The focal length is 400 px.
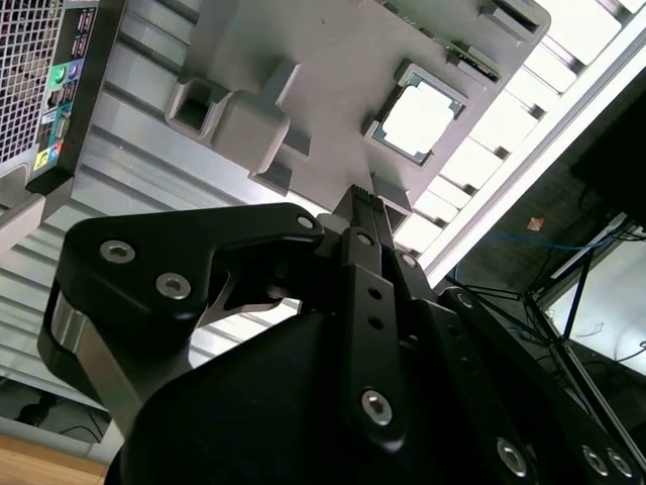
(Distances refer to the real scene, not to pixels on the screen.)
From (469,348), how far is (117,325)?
0.074m

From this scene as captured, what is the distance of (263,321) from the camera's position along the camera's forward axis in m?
0.441

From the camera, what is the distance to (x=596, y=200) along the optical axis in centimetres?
127.5

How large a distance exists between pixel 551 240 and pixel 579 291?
0.891 feet

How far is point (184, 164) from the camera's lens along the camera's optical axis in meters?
0.343

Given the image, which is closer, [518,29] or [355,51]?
[518,29]

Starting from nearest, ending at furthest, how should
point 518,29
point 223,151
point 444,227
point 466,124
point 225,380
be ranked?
point 225,380, point 223,151, point 518,29, point 466,124, point 444,227

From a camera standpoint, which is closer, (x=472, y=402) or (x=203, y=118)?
(x=472, y=402)

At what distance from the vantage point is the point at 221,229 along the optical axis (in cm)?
9.7

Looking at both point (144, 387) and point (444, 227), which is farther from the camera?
point (444, 227)

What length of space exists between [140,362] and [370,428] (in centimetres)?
4.2

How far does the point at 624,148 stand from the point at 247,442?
4.530ft

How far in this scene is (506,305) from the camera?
143.7cm

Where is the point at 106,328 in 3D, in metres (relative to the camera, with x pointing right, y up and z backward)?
(-0.040, -0.016, -0.074)

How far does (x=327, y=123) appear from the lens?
1.038ft

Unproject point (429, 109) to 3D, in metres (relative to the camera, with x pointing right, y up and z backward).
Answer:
(0.080, 0.096, -0.294)

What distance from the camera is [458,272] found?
1.470m

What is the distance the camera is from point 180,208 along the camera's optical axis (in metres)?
0.367

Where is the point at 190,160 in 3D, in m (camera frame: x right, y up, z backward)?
(-0.112, 0.069, -0.341)

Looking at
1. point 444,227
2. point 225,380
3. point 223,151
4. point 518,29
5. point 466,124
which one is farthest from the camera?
point 444,227

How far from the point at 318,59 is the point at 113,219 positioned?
0.811ft

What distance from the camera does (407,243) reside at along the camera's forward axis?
1.256 ft

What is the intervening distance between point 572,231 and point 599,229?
236mm
